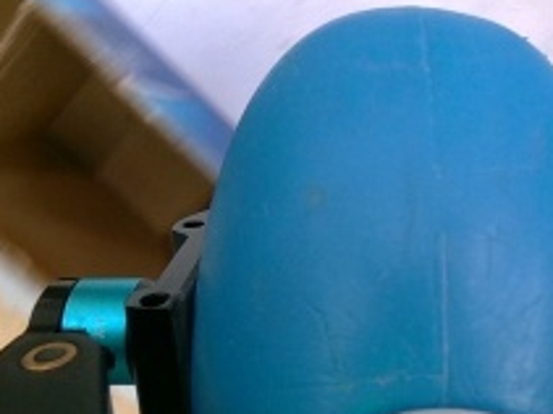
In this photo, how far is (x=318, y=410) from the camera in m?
0.065

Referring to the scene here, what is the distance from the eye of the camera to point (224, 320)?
75 mm

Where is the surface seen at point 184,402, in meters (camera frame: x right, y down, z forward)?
(-0.013, 0.028, 0.083)

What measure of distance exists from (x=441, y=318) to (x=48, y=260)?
261 mm

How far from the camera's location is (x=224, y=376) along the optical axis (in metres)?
0.072

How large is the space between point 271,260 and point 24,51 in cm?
23.4

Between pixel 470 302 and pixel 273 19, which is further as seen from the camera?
pixel 273 19

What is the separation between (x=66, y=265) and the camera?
0.300m

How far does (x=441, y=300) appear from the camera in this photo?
0.066 m

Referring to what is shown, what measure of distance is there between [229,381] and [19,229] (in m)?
0.254

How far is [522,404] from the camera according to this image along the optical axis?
62mm

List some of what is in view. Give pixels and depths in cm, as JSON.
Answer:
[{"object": "bottle", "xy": [412, 224], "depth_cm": 6.9}]

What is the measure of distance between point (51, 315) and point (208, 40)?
0.341 meters

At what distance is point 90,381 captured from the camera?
0.070 meters

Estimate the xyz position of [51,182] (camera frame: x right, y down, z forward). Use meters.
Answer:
(-0.135, -0.014, 0.362)

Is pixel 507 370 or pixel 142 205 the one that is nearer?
pixel 507 370

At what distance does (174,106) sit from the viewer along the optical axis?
28.9 centimetres
